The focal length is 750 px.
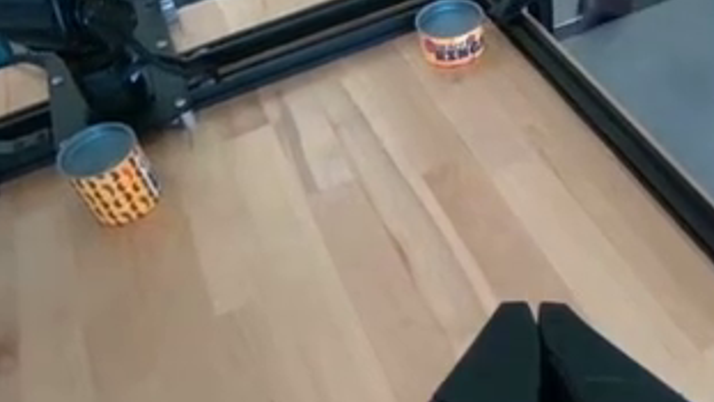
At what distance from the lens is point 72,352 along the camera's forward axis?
0.57m

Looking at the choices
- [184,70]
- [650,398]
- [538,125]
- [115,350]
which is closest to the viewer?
[650,398]

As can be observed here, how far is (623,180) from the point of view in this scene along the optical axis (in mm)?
565

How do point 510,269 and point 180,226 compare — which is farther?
point 180,226

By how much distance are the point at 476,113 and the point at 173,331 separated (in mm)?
309

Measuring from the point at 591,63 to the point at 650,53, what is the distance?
166mm

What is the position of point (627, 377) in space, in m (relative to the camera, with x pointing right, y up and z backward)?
(0.029, -0.019, -0.078)

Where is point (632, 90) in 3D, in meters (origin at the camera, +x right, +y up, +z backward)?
(0.721, 0.289, -1.876)

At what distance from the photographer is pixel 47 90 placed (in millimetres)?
806

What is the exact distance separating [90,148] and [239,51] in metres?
0.20

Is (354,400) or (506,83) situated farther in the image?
(506,83)

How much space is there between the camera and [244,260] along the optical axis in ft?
1.96

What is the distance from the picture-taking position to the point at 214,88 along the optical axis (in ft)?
2.43

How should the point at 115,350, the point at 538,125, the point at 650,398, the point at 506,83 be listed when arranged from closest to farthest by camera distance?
the point at 650,398
the point at 115,350
the point at 538,125
the point at 506,83

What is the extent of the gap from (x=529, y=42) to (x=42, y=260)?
467 millimetres

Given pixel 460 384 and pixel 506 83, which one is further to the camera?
pixel 506 83

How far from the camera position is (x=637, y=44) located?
2.00 m

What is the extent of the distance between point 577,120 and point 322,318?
275 mm

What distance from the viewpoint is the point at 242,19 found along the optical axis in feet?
2.76

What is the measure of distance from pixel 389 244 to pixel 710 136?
1.42 metres

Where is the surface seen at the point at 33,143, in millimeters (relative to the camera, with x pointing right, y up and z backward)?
(-292, 52, -725)

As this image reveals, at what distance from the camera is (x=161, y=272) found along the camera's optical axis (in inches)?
24.04

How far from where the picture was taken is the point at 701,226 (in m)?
0.51
